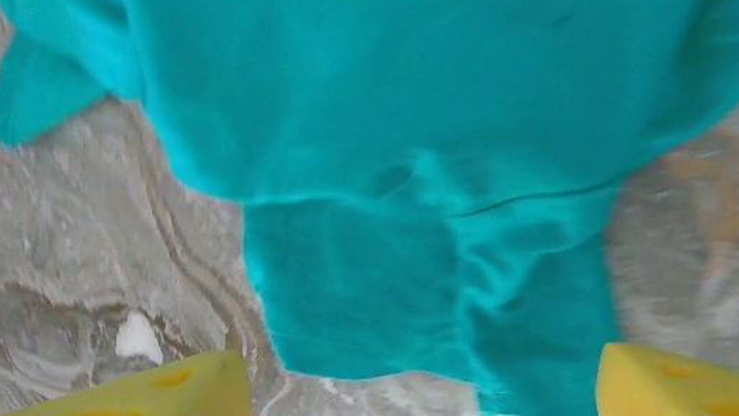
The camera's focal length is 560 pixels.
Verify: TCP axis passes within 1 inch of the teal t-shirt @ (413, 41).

No.

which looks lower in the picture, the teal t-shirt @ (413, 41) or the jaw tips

The jaw tips.

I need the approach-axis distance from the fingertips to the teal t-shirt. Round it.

3 inches.

